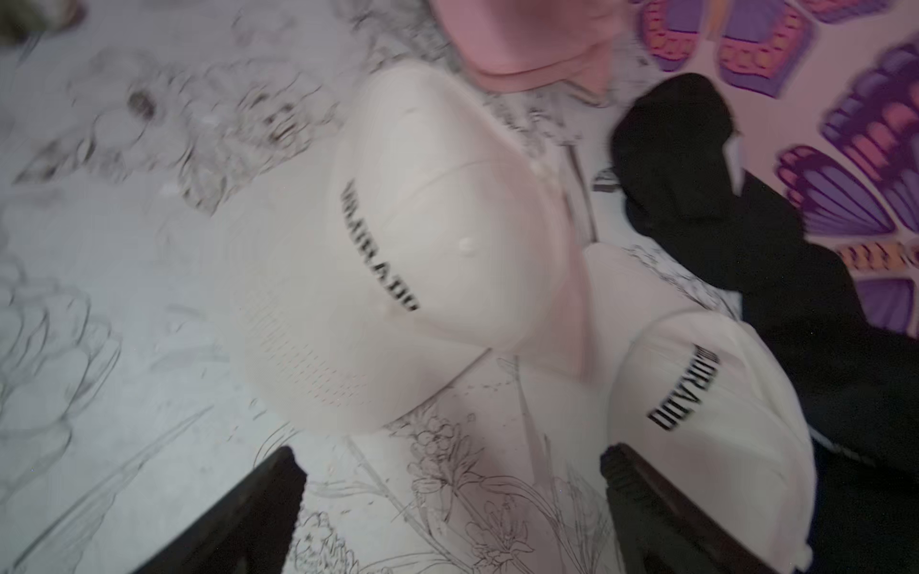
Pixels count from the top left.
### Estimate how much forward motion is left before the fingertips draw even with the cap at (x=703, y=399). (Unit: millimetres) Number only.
103

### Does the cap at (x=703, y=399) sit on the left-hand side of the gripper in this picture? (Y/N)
N

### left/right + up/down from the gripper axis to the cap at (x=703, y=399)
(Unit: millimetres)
right: 171 / down: 78

